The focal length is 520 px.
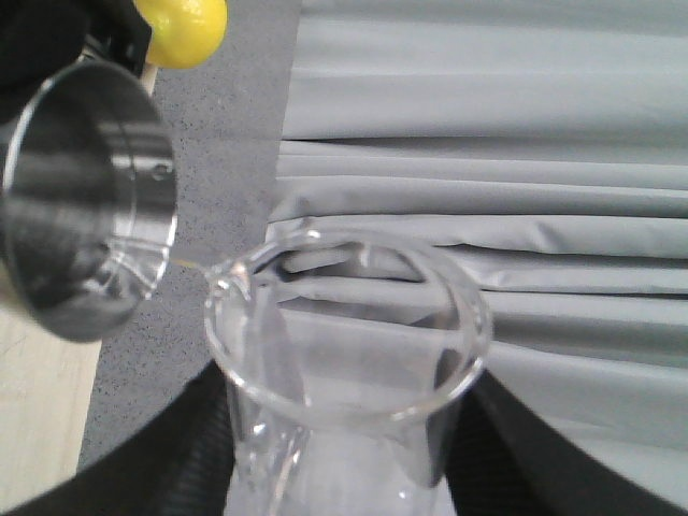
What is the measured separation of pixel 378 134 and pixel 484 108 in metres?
0.141

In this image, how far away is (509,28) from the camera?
2.464ft

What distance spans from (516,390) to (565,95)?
14.63 inches

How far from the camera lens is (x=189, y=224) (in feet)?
1.588

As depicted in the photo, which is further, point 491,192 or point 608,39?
point 608,39

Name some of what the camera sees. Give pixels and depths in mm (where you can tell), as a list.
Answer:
- clear glass beaker (344, 355)
- grey pleated curtain (506, 140): 705 mm

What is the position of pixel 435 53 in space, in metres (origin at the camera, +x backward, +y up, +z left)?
(-0.747, 0.273, -0.125)

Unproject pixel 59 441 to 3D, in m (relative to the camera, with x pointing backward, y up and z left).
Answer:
(-0.311, -0.114, 0.169)

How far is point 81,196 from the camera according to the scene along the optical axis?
3.99 inches

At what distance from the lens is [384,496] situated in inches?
3.39

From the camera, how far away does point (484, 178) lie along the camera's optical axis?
65.6 centimetres

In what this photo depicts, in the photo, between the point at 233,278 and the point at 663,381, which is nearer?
the point at 233,278

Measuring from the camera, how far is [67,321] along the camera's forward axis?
91 millimetres

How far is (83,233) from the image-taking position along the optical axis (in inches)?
4.06

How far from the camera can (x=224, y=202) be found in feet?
1.821

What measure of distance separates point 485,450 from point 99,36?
15.9 centimetres

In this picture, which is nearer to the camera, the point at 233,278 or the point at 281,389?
the point at 233,278

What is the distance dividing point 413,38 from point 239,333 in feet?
2.475
